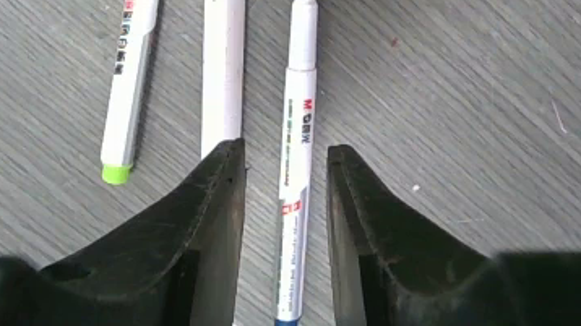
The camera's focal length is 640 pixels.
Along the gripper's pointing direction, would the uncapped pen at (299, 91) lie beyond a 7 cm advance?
no
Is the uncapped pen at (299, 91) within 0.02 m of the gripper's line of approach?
no
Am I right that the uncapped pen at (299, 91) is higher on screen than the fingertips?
yes
